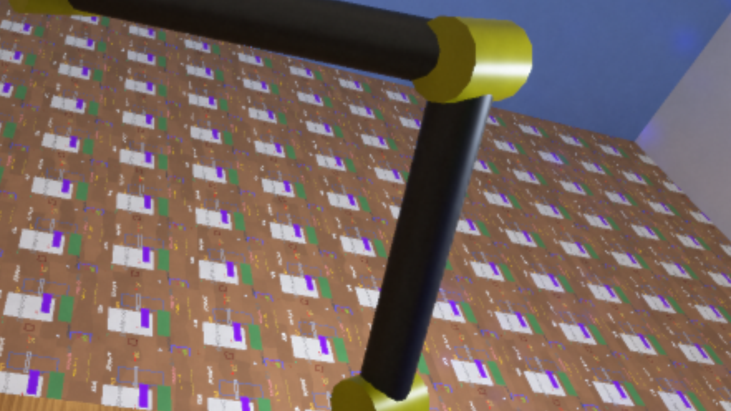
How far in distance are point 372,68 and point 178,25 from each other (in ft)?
0.43

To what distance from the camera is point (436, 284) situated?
531 millimetres

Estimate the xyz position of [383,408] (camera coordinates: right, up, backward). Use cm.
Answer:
(1.3, -15.2, -54.7)

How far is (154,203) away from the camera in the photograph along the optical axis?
180.1cm

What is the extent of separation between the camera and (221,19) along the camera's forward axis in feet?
1.54

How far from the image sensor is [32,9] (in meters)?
0.47

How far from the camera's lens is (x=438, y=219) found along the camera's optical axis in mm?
507

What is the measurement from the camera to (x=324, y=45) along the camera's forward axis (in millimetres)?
474

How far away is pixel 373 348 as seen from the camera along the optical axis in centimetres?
55.0

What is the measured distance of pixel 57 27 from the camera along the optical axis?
233.8 cm

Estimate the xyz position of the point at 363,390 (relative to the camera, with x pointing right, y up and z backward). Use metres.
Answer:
(-0.001, -0.140, -0.549)

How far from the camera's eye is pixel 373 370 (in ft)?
1.81

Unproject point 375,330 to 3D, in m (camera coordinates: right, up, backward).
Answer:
(0.007, -0.094, -0.548)
